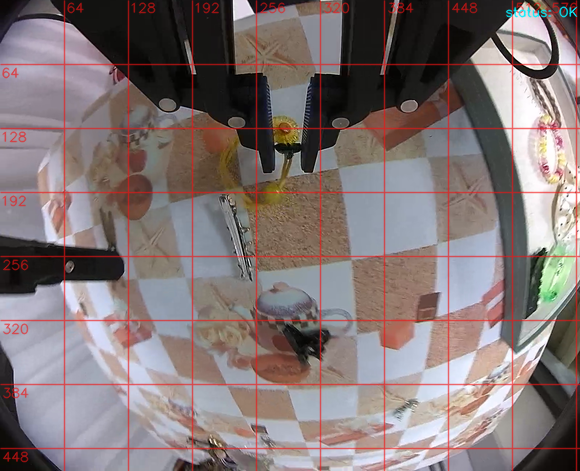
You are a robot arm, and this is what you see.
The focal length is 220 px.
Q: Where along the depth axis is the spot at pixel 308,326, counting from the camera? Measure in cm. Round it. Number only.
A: 16
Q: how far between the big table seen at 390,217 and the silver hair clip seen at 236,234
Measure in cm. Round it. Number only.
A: 11
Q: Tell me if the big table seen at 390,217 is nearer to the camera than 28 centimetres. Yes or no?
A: Yes.
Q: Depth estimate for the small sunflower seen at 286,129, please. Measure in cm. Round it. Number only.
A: 13
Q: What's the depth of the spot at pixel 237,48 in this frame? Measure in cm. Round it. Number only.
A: 13
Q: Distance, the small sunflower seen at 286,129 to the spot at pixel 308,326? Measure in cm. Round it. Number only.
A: 14
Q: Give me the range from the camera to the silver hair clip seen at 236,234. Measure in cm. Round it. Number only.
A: 15
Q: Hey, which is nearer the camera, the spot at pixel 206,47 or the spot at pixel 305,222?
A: spot at pixel 206,47
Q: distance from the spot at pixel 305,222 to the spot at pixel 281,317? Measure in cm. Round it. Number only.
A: 8
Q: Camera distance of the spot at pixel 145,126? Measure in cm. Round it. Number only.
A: 16
